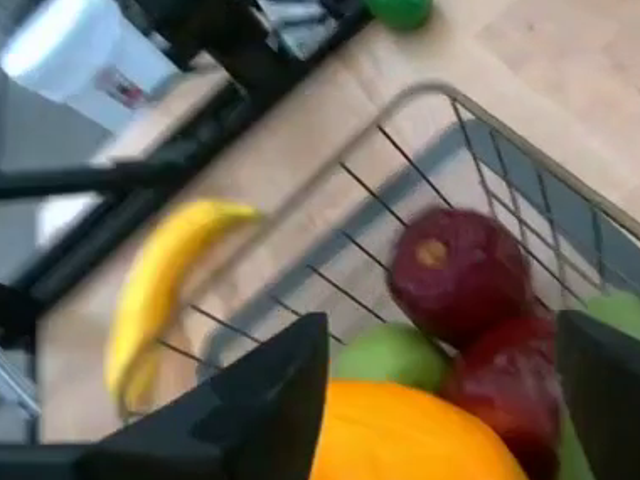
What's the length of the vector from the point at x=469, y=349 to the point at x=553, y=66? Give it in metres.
Best guess: 0.226 metres.
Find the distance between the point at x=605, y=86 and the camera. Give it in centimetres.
I'd say 32.8 centimetres.
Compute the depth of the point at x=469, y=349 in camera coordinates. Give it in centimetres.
About 24.6 centimetres from the camera.
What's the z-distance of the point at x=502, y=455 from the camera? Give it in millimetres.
I'd estimate 191 millimetres.
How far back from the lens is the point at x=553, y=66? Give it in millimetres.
361 millimetres.
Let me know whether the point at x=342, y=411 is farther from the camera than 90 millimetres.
yes
